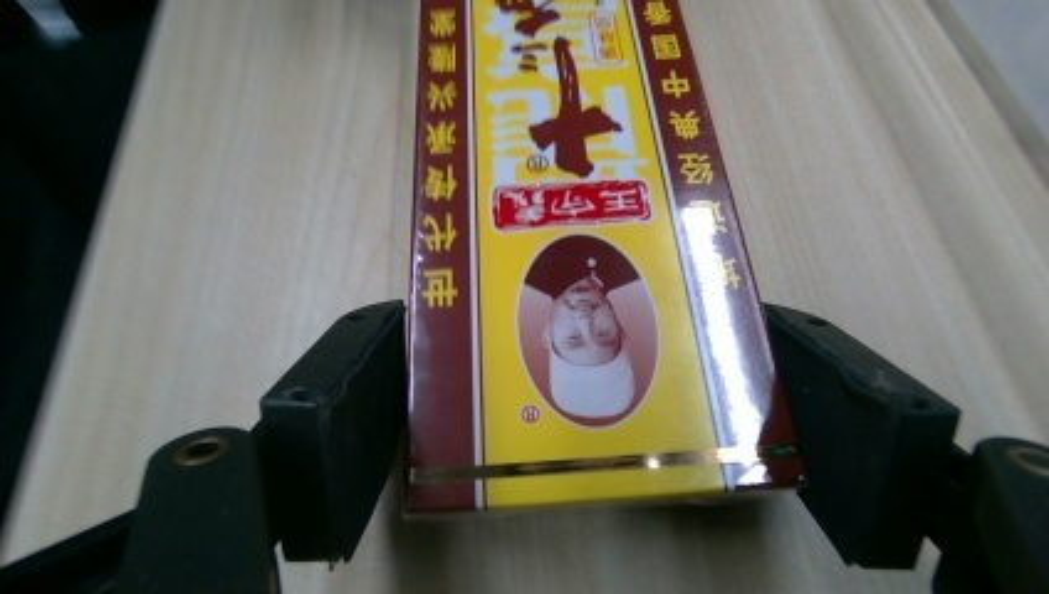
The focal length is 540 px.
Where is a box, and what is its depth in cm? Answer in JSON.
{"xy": [599, 394], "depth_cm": 7.4}
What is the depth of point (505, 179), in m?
0.089
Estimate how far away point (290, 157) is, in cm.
13.2
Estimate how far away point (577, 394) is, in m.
0.075
